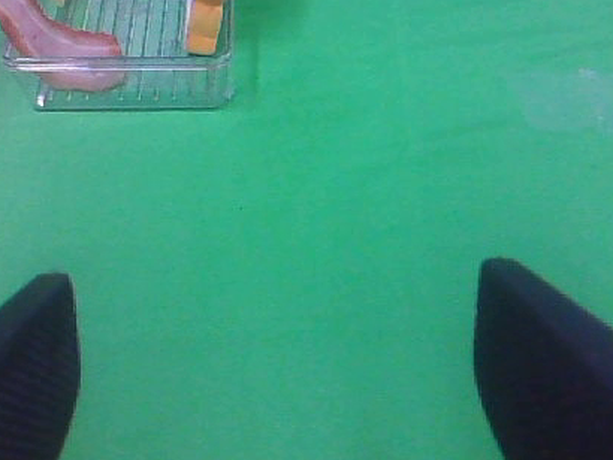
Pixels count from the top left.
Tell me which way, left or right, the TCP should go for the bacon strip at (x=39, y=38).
Left
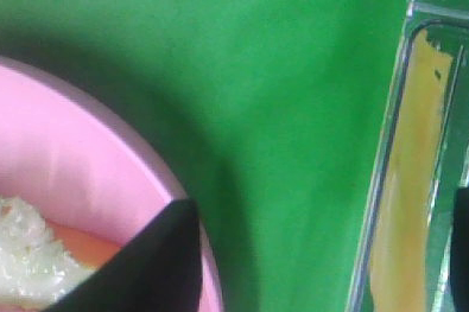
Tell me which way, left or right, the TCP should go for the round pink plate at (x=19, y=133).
Left
